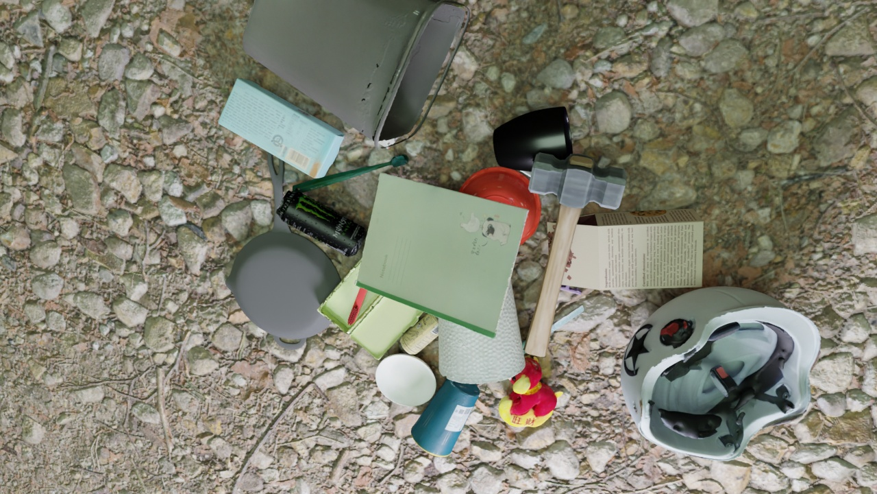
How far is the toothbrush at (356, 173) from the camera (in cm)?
96.4
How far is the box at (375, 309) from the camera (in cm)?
100.8
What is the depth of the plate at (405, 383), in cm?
105.5
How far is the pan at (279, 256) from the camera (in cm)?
102.8
